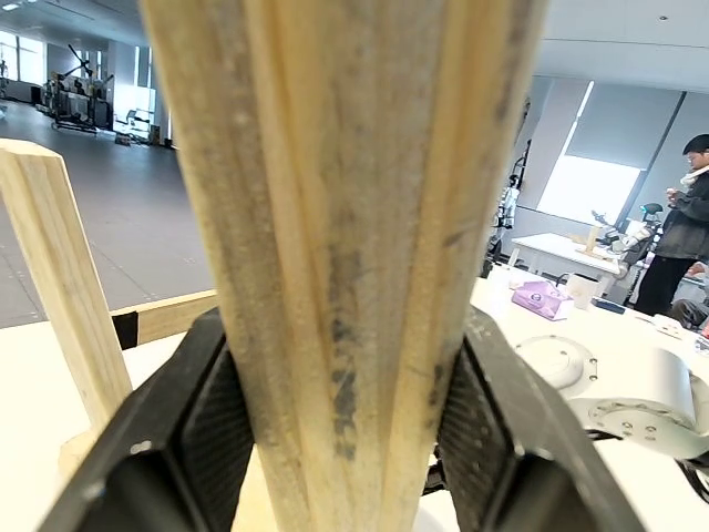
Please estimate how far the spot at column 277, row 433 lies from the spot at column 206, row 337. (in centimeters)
Roughly 2.6cm
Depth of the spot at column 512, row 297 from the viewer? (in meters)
Roughly 0.971m
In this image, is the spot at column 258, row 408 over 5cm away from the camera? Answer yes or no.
Yes
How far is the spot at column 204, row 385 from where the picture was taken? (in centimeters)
Roughly 5.8cm
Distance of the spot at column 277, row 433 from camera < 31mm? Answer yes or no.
No
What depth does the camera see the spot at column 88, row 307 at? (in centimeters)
Roughly 19.0cm
